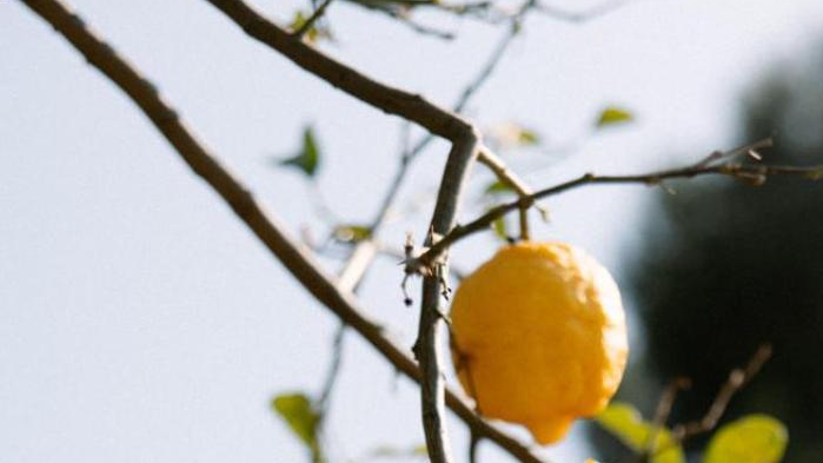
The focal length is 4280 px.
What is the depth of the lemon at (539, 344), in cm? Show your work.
Edge pixels: (539, 242), (539, 444)
True span ≈ 7.9 cm
Span in pixels = 444 − 242 = 202 px
Distance = focal length × true span ÷ span in pixels = 4280 × 7.9 ÷ 202 = 167.4 cm
